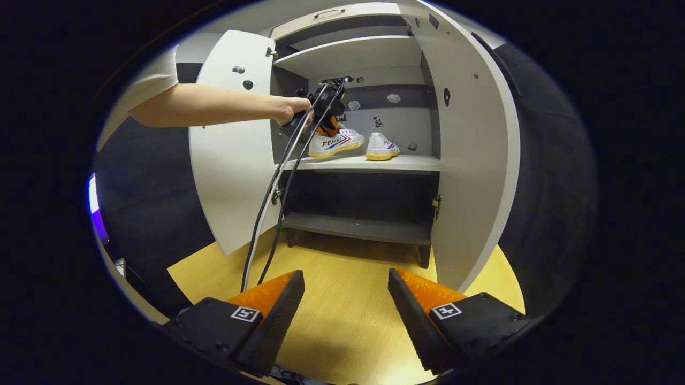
The point at [429, 267] or the point at [380, 92]: which one is nearer the camera?
A) the point at [380, 92] B) the point at [429, 267]
B
Is the point at [460, 208] out past 28 centimeters from the camera?
A) No B) Yes
A
Looking at this photo, what's the depth of the point at [301, 172]?
A) 65.6 centimeters B) 41.0 centimeters
A
Camera-to-point at [385, 75] range?
A) 106.4 centimeters B) 228.3 centimeters C) 49.6 centimeters D) 23.1 centimeters
C
What distance separates the point at [329, 264] from the camera?
A) 49.1 centimeters B) 102.6 centimeters C) 214.7 centimeters
A
